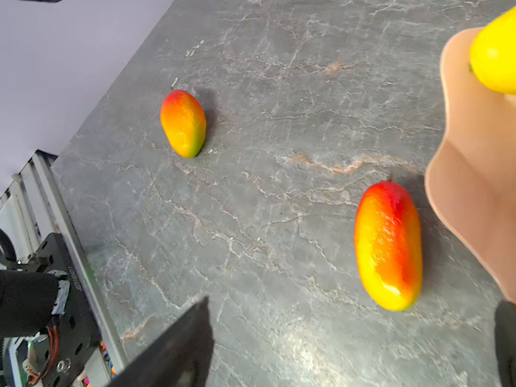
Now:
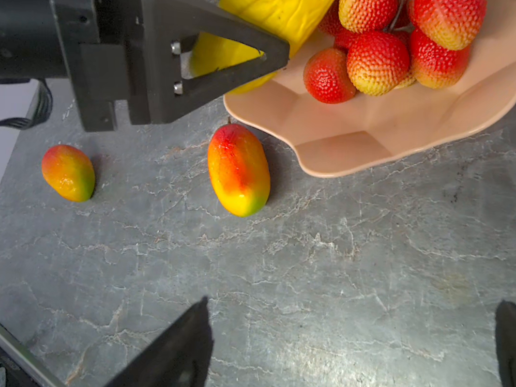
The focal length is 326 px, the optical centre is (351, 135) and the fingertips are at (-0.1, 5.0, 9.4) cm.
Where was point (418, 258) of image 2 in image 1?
out of view
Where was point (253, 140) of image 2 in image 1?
[414, 211]
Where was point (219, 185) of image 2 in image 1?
[370, 262]
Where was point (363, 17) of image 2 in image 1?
out of view
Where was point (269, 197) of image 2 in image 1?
[417, 298]
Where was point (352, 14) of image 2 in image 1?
out of view
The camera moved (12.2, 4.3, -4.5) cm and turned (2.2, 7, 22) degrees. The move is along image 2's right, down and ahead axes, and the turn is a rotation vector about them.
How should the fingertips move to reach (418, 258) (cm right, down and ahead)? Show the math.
Match in image 1: out of view, so can't triangulate
Depth: about 21.6 cm
Right of the camera: about 4.5 cm
Down from the camera: about 7.7 cm
Offset = (right, down, depth) - fingertips = (4.5, 7.7, 21.6) - (-0.1, 5.0, 9.4) = (4.6, 2.7, 12.2) cm
Would the fingertips close on that exact spot? no
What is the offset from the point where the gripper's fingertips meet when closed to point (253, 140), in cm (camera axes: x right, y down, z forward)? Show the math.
Match in image 1: (414, 211)
Lens distortion: small
Without the rotation = (414, 211) rotated by (-2.2, -7, -22) degrees = (401, 201)
Disparity in x = 401 - 253 = 148 px
Pixels from centre = 401 - 351 = 50 px
Depth = (focal length * move right - pixels from centre * move ahead) / disparity = (326 * 12.2 - 50 * (-4.5)) / 148 = (3977.2 - (-225)) / 148 = 4202.2 / 148 = 28.4 cm
Right of the camera = (x - centre x) * depth / focal length = (253 - 351) * 28.4 / 326 = -8.5 cm
Down from the camera = (y - centre y) * depth / focal length = (140 - 135) * 28.4 / 326 = 0.4 cm
Offset = (right, down, depth) - fingertips = (-8.5, 0.4, 28.4) - (-0.1, 5.0, 9.4) = (-8.4, -4.6, 19.0) cm
Would the fingertips close on that exact spot? no
